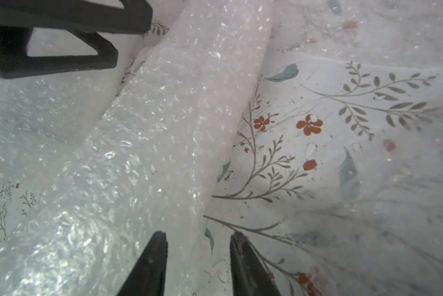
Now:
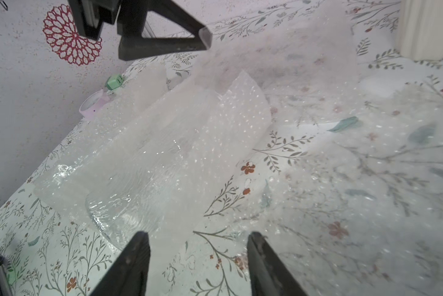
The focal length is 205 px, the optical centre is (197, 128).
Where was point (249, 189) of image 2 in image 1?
[314, 162]
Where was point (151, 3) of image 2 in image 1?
moved
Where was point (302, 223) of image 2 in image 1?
[425, 233]
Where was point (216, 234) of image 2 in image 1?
[260, 232]
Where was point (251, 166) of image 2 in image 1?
[316, 123]
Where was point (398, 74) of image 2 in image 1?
out of view
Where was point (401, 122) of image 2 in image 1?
out of view
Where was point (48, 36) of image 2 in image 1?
out of view
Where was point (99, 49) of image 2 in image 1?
out of view
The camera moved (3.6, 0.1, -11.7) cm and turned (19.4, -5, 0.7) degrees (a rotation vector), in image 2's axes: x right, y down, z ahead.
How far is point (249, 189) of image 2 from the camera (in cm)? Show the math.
In image 1: (314, 162)
Lens distortion: small
Without the rotation = (314, 162) rotated by (-19.4, 5, -0.7) degrees = (358, 244)
Shift in x = 358 - 249 = 109 px
Pixels from centre = 358 - 197 = 161 px
Depth = (focal length * move right - pixels from centre * move ahead) / shift = (205 * 3.6 - 161 * (-11.7)) / 109 = (738 - (-1883.7)) / 109 = 2621.7 / 109 = 24.1 cm
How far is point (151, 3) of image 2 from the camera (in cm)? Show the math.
In image 1: it moved, so can't triangulate
Depth by eye: about 17.4 cm
